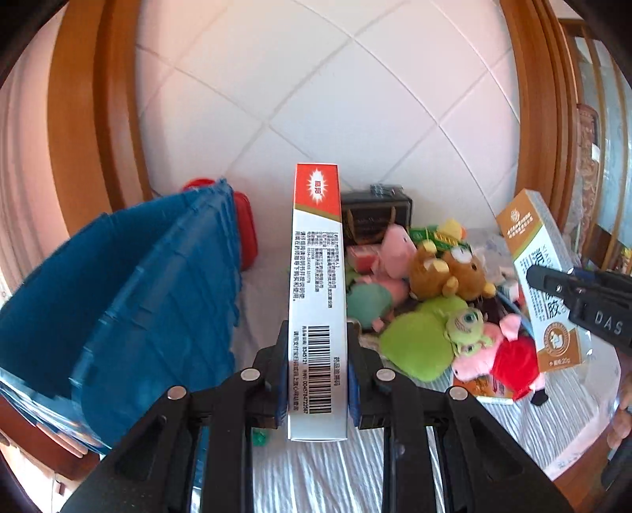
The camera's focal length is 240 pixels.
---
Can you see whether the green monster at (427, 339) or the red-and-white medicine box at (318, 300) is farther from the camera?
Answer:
The green monster.
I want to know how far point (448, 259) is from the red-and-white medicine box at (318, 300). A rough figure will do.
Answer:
0.42 m.
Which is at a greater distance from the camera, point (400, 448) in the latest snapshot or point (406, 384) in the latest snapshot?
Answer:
Point (406, 384) in the latest snapshot.
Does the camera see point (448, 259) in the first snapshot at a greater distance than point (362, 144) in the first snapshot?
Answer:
No.
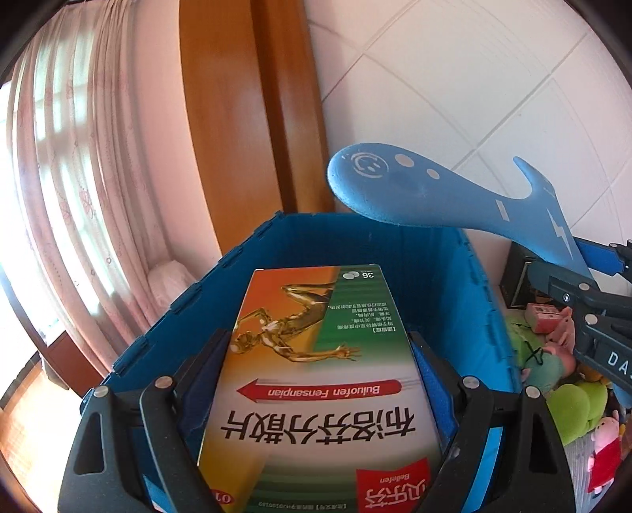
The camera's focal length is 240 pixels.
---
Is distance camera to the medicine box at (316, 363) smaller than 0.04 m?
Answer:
No.
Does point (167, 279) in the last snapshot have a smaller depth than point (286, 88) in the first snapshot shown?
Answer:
No.
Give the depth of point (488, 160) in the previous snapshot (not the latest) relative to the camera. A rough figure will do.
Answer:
0.73 m.
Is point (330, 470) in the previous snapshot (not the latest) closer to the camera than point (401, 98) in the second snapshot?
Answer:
Yes.
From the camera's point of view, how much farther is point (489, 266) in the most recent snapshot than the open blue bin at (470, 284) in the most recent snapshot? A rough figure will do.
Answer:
0.37 m.
